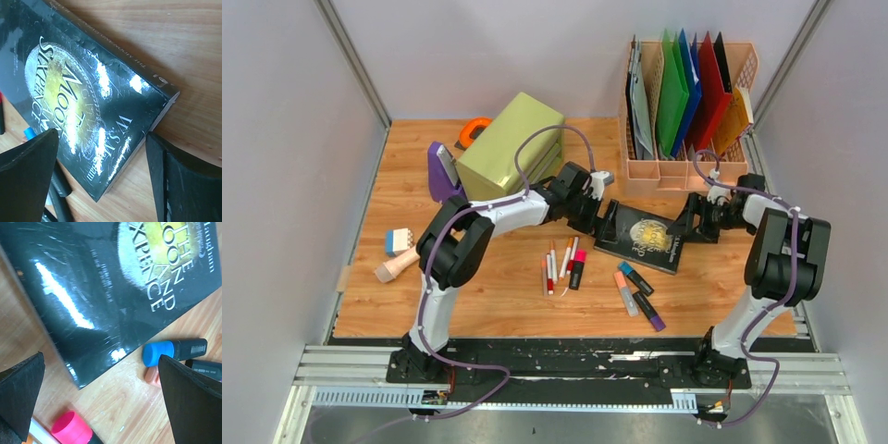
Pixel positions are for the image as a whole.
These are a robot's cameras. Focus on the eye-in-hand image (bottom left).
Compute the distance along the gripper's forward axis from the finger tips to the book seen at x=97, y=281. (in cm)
4.8 centimetres.
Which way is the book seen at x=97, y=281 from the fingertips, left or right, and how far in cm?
0.3 centimetres left.
